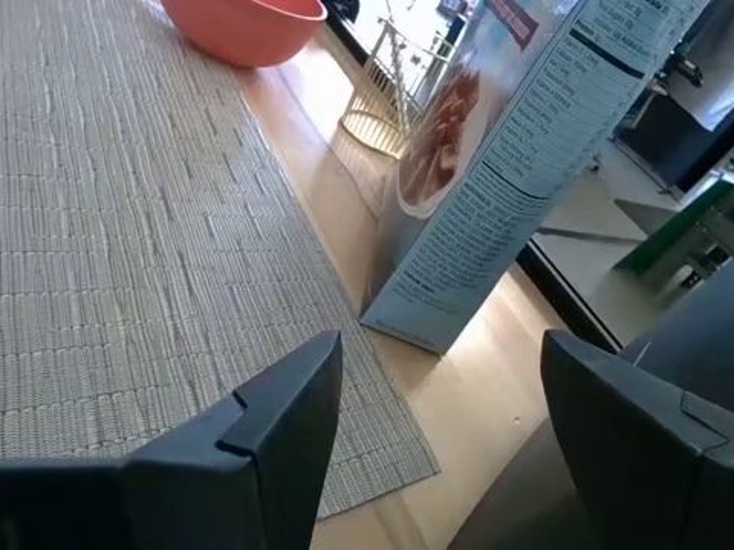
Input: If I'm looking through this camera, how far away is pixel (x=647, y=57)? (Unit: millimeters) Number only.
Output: 175
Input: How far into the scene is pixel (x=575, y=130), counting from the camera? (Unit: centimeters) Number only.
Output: 19.7
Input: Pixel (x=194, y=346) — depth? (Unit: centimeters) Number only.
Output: 22.8
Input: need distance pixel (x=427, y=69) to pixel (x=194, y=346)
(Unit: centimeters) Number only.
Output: 31.1
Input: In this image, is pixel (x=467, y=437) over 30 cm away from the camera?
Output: No
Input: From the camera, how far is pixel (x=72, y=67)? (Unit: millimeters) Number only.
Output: 346
